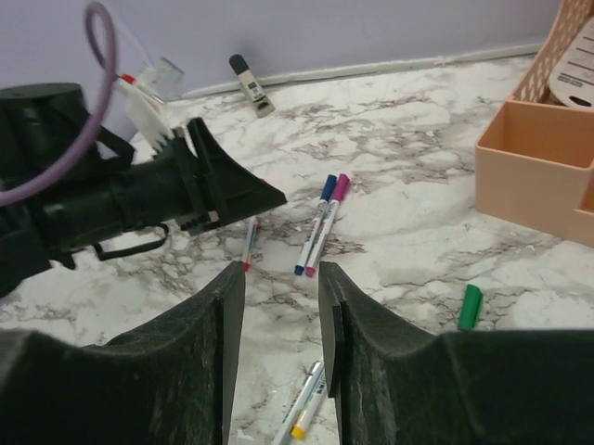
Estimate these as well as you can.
If this photo were mirrored left-to-right, would the yellow cap near [295, 431] then appear to the right of the green pen cap near [473, 296]?
yes
If someone viewed this photo upside down, would the green pen cap near [473, 296] look lower than the yellow cap near [295, 431] to them?
yes
To wedge a folded napkin into the gap between the yellow cap near [295, 431] and the green pen cap near [473, 296], which side of the yellow cap near [295, 431] should it go against, from the camera's view: left or right?
right
If you rotated this photo by 180 degrees, would the green pen cap near [473, 296] be the lower of the two, compared with the yellow cap near [295, 431]?
yes
